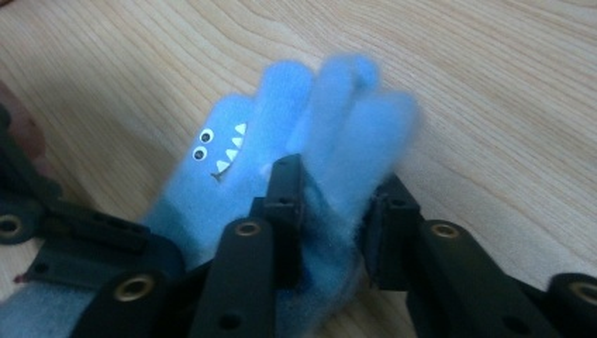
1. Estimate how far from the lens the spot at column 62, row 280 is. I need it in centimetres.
~8.7cm
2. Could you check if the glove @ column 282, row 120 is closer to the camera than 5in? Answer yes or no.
Yes
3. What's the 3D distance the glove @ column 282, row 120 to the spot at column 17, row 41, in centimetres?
~18.7cm
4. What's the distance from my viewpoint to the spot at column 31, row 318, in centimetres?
~8.1cm
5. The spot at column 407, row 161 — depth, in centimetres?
~11.5cm
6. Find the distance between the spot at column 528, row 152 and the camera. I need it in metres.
~0.108m
